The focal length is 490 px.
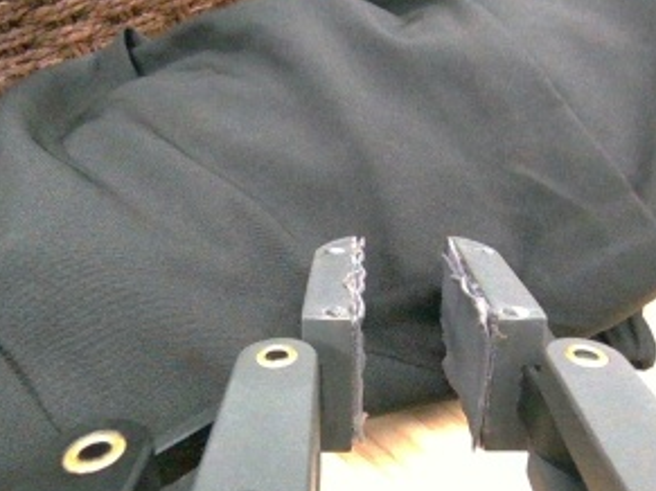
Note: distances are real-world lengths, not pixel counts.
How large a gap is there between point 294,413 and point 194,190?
82 millimetres

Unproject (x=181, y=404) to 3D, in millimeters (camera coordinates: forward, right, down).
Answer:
(105, -31, 34)

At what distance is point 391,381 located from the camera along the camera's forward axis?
11.9cm

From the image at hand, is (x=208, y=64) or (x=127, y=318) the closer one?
(x=127, y=318)

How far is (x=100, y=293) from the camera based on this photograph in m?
0.11

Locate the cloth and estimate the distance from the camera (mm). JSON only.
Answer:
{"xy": [337, 158], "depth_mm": 120}

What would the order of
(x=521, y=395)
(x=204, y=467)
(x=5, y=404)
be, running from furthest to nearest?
(x=5, y=404), (x=521, y=395), (x=204, y=467)

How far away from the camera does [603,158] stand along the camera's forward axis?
113 mm

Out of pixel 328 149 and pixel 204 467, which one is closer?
pixel 204 467

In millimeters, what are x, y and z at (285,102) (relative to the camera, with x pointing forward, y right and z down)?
(140, -12, -41)

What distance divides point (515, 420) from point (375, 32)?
0.10m

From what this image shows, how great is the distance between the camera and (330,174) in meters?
0.12

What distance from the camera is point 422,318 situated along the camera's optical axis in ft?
0.40

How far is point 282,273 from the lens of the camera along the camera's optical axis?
4.43 inches

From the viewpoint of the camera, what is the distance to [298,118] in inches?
5.44

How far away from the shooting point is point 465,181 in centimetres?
11.9

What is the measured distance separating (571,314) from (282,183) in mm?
77

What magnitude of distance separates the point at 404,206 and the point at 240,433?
0.238ft
